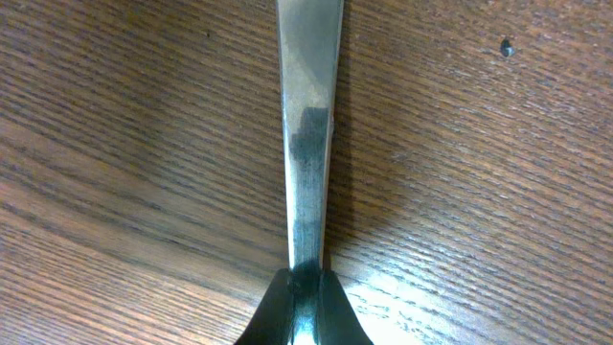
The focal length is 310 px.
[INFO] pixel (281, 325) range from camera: 62 millimetres
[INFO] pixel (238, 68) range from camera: 88 millimetres
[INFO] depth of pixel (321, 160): 89 millimetres
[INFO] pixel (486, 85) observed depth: 86 millimetres
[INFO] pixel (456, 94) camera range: 87 millimetres
